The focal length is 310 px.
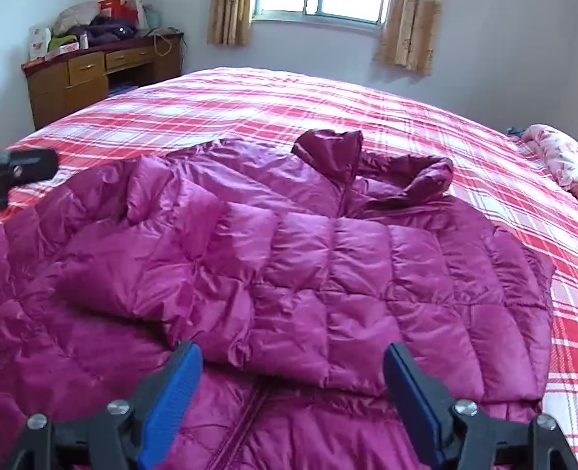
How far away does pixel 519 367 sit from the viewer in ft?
0.438

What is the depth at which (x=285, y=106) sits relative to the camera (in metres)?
0.685

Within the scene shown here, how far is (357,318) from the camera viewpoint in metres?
0.178

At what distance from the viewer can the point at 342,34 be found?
1760 millimetres

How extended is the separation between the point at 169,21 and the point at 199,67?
0.544 m

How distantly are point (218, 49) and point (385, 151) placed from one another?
2152mm

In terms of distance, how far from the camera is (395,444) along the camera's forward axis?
0.118m

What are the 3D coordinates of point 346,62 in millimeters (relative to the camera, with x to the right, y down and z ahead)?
(395, -1209, 1860)

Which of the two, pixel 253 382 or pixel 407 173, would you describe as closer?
pixel 253 382

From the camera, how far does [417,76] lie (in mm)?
1729

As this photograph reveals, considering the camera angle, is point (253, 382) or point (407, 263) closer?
point (253, 382)

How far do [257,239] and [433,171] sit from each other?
18.7cm

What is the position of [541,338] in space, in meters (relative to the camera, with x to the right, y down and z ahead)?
(0.181, 0.067, 0.153)

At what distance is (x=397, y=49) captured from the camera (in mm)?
1579

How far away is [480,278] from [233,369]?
0.634 ft

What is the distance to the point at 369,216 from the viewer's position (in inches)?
11.73

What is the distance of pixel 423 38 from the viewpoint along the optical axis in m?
1.508

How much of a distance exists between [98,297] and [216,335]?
75mm

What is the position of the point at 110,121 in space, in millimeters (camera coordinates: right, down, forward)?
(-382, -255, 551)

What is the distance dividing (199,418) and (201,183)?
193 millimetres

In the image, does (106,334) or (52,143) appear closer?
(106,334)

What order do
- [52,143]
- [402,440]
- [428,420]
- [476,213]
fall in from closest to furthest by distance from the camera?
[428,420] < [402,440] < [476,213] < [52,143]

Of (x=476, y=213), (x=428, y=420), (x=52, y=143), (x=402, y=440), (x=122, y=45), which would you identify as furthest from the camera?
(x=122, y=45)
